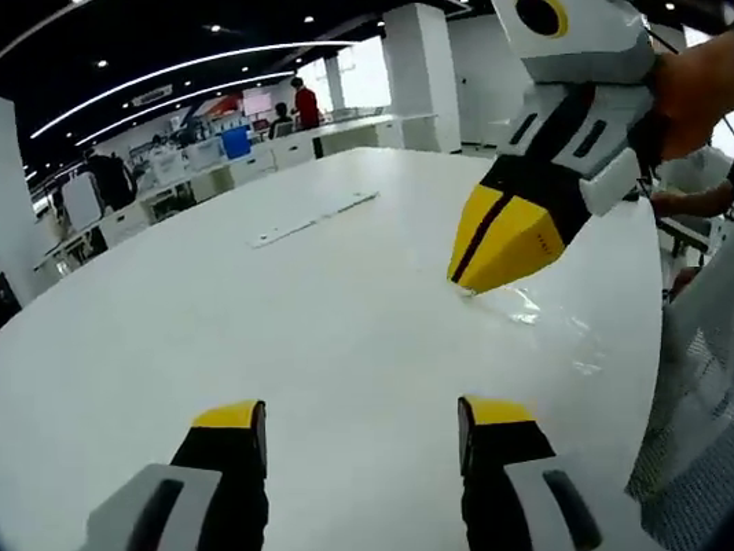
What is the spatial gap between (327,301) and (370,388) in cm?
13.4

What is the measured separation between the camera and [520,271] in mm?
115

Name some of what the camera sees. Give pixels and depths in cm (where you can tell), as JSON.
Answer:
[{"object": "grey mesh chair", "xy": [714, 404]}, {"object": "clear plastic zip bag", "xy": [545, 318]}, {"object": "white round table", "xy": [325, 337], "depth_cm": 29.2}]

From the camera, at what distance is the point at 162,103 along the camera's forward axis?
3.909 m

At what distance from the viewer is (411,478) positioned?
0.161 m

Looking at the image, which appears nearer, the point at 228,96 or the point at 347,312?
the point at 347,312

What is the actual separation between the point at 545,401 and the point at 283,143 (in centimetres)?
255.2

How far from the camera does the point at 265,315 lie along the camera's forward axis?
0.334 metres

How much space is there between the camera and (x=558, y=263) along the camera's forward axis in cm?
33.0

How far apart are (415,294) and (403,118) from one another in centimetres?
330.6

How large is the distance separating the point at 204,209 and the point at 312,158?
6.037 feet

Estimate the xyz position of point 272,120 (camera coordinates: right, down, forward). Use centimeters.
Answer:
(-164.1, -272.4, 440.4)

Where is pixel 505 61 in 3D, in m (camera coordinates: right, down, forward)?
(2.174, -3.280, 3.207)

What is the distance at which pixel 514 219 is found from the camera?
11.0 cm

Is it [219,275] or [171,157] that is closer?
[219,275]

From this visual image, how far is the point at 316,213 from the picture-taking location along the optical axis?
23.13 inches

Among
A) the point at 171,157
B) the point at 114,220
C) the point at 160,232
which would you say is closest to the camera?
the point at 160,232

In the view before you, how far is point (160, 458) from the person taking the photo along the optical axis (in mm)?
173
